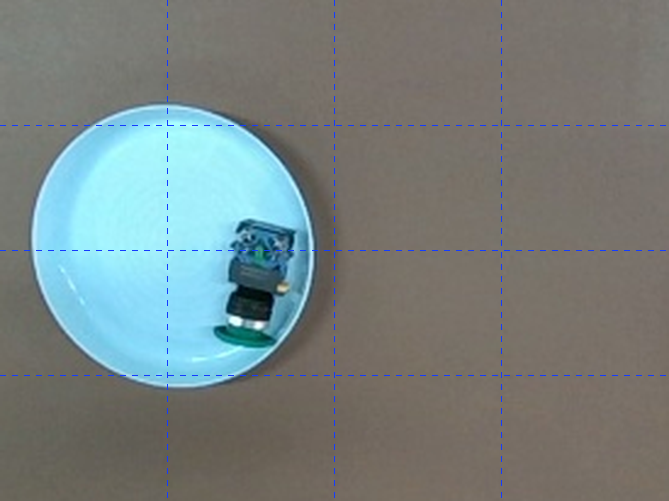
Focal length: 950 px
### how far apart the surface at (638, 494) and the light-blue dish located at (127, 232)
Taking depth into account, the surface at (638, 494) and the light-blue dish located at (127, 232) are 15.0 inches apart.

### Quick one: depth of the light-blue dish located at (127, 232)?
In this image, the depth of the light-blue dish located at (127, 232) is roughly 25.2 inches.

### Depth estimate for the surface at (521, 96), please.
In camera coordinates, the surface at (521, 96) has a depth of 23.1 inches.

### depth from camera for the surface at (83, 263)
In camera coordinates, the surface at (83, 263) has a depth of 25.5 inches.

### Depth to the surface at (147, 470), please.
Measured from the camera, the surface at (147, 470) is 26.3 inches away.

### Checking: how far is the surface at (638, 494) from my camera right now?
From the lens, the surface at (638, 494) is about 24.1 inches away.

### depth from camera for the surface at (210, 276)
From the viewpoint of this photo, the surface at (210, 276) is 25.0 inches away.

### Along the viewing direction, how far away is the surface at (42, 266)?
From where the picture was taken, the surface at (42, 266) is about 25.2 inches away.

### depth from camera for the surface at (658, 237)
Judging by eye, the surface at (658, 237) is 23.0 inches from the camera.

